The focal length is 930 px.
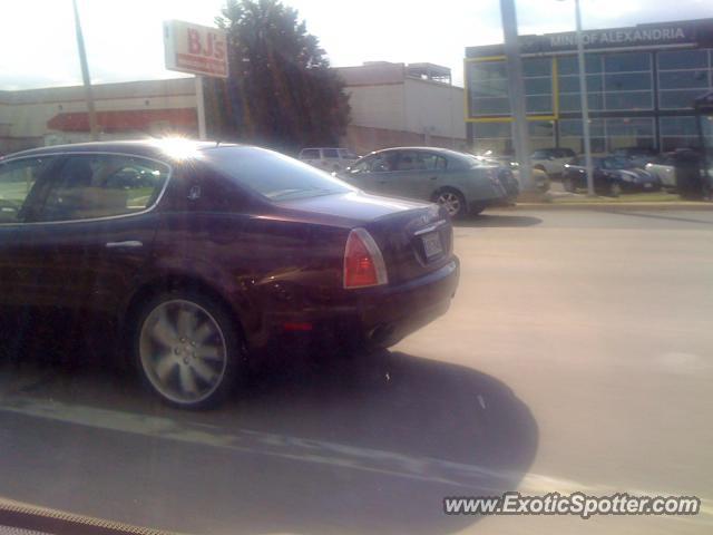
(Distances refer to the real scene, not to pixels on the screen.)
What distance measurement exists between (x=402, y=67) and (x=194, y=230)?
52.8 metres

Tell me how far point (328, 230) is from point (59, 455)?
196 cm

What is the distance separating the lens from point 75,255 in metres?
6.01

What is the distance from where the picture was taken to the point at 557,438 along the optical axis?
518cm

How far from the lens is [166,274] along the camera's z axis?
5.68 m

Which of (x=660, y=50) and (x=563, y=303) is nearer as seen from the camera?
(x=563, y=303)

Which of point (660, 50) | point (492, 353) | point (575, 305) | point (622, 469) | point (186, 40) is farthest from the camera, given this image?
point (660, 50)

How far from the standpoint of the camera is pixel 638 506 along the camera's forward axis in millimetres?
4305

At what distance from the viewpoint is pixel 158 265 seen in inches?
224

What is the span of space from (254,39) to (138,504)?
45.4 metres

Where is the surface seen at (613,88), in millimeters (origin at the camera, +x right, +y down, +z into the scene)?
(13174, -9173, 47875)

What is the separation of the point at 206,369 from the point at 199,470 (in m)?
0.96

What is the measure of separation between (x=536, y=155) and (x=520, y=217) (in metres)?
24.3

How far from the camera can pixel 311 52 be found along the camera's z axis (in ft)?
162

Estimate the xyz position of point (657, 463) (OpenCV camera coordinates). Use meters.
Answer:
(1.55, 1.01, 4.80)

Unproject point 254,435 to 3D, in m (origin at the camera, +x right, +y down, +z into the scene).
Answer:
(-0.59, 0.97, 5.37)

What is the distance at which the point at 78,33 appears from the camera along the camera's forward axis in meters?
27.4

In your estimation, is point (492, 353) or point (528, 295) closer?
point (492, 353)

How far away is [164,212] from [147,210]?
149 mm

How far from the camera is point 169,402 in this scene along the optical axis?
5816 mm

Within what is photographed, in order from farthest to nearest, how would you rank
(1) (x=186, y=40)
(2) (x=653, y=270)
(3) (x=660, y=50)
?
1. (3) (x=660, y=50)
2. (1) (x=186, y=40)
3. (2) (x=653, y=270)

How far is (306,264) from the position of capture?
5.44m

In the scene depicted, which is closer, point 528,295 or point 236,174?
point 236,174
